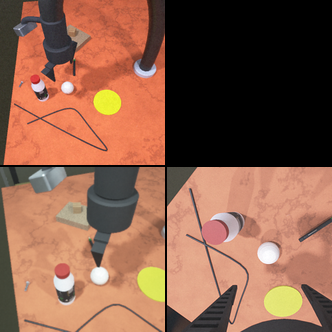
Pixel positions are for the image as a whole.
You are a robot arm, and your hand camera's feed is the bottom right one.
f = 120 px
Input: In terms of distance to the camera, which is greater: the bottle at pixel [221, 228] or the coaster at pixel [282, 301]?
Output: coaster
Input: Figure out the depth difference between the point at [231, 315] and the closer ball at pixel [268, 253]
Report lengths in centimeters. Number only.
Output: 12.2
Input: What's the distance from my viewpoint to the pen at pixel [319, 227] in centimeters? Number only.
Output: 24.5
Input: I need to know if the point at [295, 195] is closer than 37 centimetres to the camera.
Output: Yes
